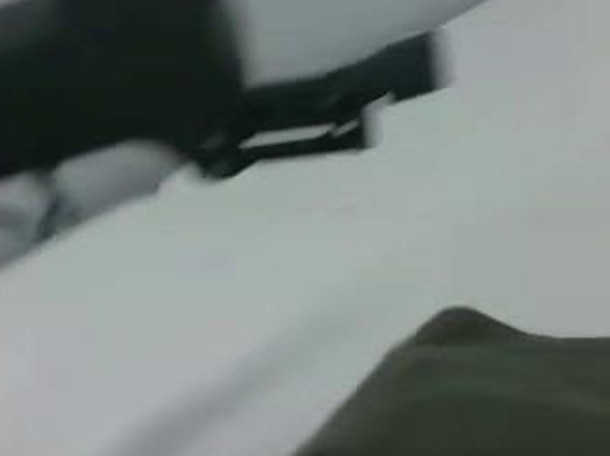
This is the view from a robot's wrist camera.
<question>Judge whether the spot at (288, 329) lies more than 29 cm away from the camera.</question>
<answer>yes</answer>
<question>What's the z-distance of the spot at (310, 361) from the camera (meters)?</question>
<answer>0.545</answer>
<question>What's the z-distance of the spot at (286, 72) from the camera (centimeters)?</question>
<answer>108.8</answer>
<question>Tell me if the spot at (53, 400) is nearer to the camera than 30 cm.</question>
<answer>no</answer>
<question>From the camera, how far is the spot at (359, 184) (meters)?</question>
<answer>0.777</answer>
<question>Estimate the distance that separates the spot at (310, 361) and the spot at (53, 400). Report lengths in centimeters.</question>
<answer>15.4</answer>
